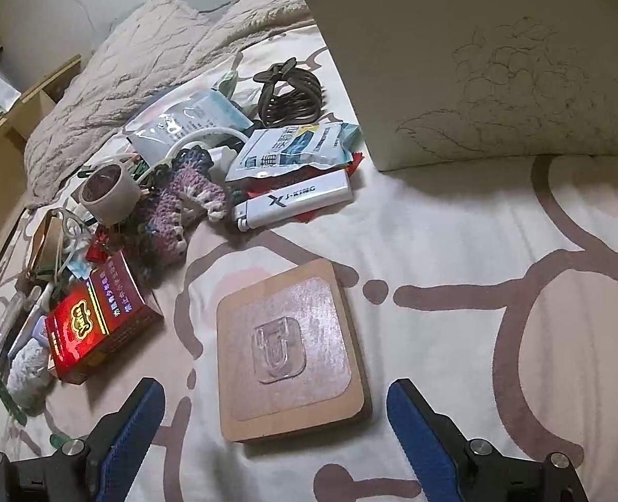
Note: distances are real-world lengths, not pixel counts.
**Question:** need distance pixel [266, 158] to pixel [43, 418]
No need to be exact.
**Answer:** About 29 centimetres.

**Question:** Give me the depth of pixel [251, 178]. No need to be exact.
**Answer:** About 21 centimetres.

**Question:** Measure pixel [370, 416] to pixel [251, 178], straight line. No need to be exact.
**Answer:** About 16 centimetres.

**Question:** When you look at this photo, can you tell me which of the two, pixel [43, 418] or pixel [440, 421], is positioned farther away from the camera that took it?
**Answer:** Pixel [43, 418].

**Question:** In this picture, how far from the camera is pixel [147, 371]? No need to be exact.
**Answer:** About 16 centimetres.

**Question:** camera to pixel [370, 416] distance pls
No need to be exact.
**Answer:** About 11 centimetres.

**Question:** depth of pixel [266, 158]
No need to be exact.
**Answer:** About 21 centimetres.

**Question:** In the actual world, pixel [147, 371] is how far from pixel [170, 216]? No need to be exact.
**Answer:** About 11 centimetres.

